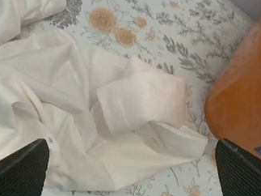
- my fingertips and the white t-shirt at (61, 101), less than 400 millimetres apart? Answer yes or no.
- Yes.
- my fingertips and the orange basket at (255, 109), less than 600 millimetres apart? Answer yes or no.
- Yes.
